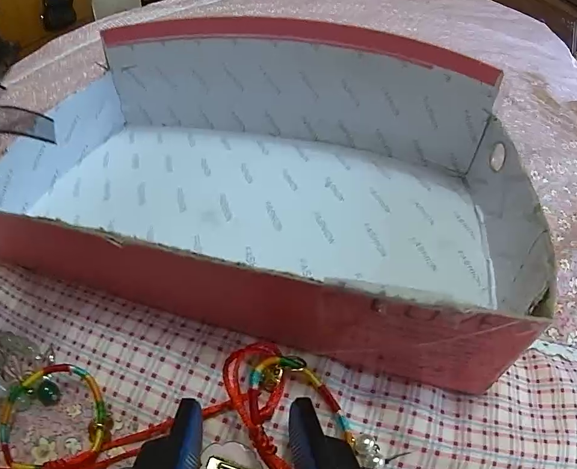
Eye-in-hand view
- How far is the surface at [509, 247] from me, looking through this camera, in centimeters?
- approximately 16.1 centimeters
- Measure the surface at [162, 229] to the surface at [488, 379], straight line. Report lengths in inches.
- approximately 6.5 inches
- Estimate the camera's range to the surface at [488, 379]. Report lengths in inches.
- approximately 4.7 inches
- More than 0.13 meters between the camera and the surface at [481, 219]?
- yes
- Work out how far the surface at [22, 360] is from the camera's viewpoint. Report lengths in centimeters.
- approximately 12.6 centimeters
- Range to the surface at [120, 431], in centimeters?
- approximately 11.0 centimeters
